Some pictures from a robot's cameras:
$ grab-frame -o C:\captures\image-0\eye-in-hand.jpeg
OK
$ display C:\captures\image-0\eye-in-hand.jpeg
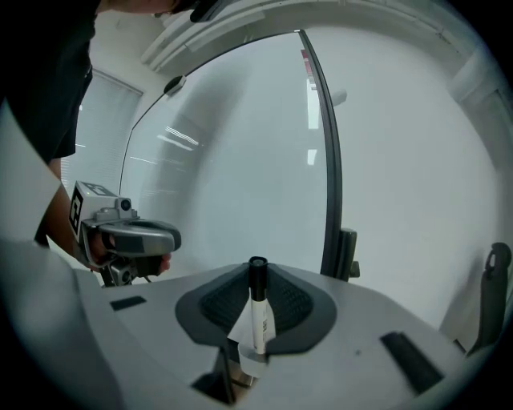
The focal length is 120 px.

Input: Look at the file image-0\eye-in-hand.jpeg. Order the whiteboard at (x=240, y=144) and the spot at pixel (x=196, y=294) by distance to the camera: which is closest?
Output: the spot at pixel (x=196, y=294)
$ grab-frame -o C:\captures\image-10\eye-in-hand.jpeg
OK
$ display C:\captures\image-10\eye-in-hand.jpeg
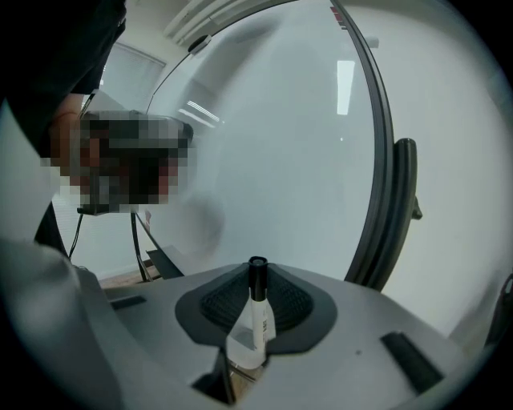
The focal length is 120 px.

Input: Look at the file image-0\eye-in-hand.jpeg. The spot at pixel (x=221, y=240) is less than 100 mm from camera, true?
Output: no
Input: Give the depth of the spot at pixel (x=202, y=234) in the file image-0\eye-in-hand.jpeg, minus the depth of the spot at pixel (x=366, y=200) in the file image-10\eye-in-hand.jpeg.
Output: 148 mm
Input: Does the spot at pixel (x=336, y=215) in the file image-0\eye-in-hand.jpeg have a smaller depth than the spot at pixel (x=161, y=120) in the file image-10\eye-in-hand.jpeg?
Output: no
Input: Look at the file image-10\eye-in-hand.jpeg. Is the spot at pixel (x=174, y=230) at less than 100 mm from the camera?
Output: no
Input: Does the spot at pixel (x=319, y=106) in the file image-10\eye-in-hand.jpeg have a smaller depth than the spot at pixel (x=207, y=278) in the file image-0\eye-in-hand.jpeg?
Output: no
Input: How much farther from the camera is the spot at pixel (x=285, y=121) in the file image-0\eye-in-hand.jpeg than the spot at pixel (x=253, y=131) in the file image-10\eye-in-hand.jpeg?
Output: 28 mm
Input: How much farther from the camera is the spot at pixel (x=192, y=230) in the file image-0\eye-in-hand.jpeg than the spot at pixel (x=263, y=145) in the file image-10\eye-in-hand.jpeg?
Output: 109 mm
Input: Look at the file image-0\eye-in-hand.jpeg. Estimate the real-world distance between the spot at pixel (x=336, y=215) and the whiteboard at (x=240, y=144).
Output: 196 mm
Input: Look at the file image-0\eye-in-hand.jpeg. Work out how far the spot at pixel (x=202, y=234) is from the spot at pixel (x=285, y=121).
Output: 265 mm
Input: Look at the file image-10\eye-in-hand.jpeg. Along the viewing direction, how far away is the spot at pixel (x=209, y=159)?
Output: 190 mm
